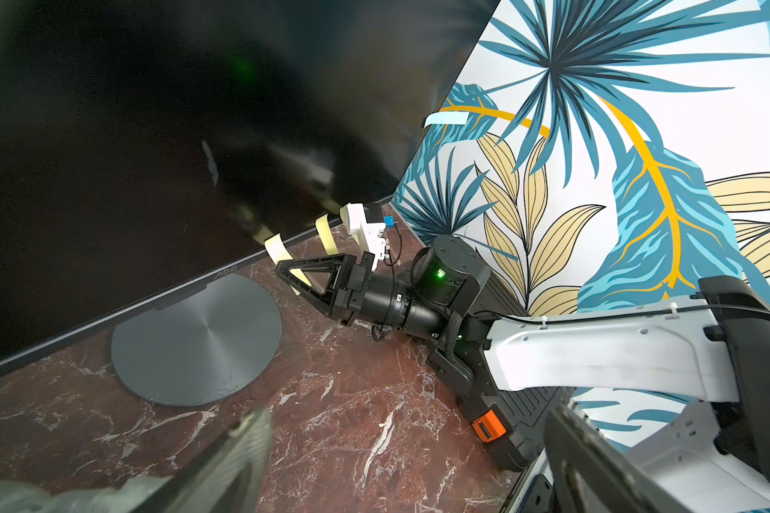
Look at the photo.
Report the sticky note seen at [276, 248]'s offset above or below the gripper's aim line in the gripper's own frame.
5.9 centimeters down.

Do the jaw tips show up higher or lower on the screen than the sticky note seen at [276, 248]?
Lower.

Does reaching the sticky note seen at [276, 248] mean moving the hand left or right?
Left.

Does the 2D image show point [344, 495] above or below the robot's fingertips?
Below.

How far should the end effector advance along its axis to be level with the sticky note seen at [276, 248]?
24.7 centimeters.

